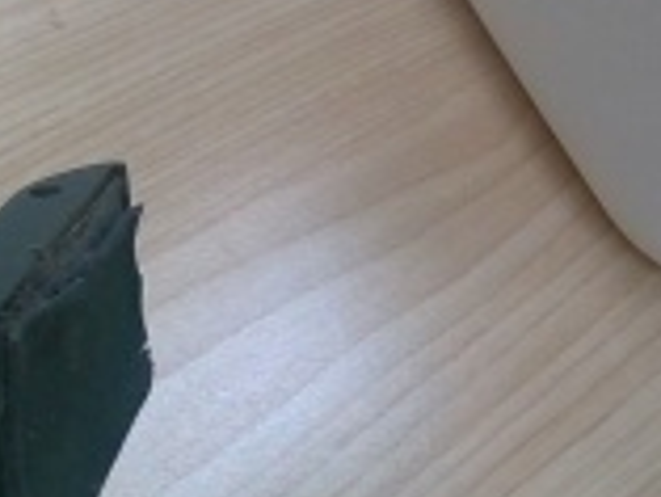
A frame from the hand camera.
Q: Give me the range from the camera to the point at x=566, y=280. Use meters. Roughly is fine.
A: 0.21
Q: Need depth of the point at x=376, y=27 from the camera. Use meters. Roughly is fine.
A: 0.24
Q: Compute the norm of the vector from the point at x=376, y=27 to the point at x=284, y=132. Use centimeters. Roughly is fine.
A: 4
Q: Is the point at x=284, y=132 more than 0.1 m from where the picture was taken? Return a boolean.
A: True
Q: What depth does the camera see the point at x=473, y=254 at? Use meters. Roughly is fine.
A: 0.21
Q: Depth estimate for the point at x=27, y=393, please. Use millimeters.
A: 78
